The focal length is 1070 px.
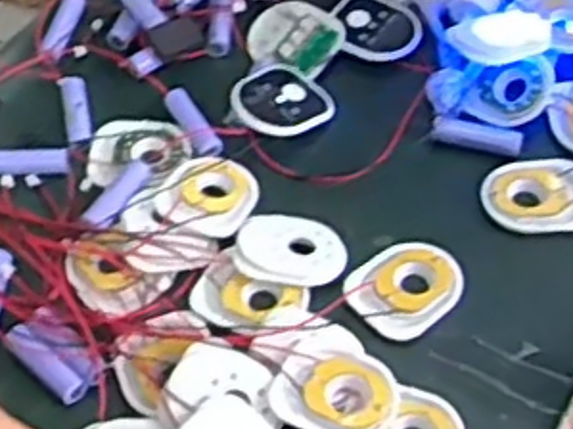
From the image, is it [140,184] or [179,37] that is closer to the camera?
[140,184]

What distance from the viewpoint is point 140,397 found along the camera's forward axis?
51.5 centimetres

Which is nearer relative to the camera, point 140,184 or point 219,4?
point 140,184

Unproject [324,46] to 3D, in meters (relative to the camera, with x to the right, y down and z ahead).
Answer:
(0.023, -0.102, 0.651)

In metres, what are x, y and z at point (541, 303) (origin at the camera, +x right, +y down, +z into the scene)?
(0.131, 0.046, 0.548)

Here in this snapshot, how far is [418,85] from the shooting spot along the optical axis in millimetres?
637

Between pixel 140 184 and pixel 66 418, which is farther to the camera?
pixel 140 184

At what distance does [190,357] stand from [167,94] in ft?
0.619

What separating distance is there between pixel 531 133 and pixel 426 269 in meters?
0.122

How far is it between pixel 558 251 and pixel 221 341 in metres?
0.188

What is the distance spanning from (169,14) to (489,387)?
0.315 meters

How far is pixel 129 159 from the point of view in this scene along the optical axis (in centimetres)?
61.0

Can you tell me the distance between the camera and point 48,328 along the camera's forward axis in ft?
1.750

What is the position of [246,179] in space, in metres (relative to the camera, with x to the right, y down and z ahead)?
(-0.022, -0.020, 0.596)

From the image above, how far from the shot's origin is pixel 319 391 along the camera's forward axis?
502 millimetres

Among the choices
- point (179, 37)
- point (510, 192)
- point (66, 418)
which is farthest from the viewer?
point (179, 37)

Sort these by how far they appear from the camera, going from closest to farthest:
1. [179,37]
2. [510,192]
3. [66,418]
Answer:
[66,418] → [510,192] → [179,37]

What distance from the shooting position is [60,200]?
599 millimetres

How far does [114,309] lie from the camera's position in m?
0.548

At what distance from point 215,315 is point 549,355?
168mm

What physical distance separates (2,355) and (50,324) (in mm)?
32

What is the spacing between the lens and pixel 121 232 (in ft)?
1.860

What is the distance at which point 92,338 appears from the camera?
0.526m
